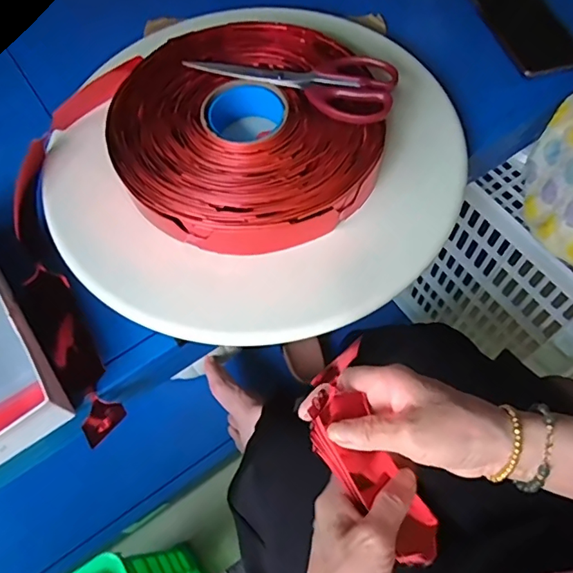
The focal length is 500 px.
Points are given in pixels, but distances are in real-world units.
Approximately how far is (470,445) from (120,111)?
0.413 meters

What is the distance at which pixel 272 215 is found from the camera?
420 millimetres

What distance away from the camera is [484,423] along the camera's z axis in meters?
0.304

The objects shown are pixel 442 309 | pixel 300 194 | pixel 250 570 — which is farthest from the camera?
pixel 442 309

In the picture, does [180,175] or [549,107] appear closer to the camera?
[180,175]

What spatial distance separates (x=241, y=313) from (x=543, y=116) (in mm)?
413

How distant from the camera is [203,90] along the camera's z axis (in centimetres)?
48.7

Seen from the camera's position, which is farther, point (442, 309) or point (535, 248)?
point (442, 309)

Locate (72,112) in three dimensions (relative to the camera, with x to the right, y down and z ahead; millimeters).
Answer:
(-220, -179, 519)

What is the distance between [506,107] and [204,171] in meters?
0.366

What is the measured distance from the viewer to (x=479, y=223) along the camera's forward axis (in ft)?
2.207

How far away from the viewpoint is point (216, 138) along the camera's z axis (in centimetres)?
45.5

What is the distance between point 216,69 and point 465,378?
0.427 metres

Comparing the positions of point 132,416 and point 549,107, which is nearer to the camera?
point 549,107

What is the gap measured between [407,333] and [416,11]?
0.513 m

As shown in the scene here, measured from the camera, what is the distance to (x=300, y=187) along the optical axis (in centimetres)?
43.0

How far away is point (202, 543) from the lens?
3.121 feet

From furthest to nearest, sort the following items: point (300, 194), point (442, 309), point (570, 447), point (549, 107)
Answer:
point (442, 309)
point (549, 107)
point (300, 194)
point (570, 447)

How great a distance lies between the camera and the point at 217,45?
51.3 cm

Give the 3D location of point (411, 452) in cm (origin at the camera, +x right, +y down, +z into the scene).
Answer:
(7.8, 10.3, 31.3)

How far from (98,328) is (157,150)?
0.547ft

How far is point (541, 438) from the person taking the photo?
30.5cm

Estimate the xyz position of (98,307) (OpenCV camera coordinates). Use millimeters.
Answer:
(-166, 18, 446)
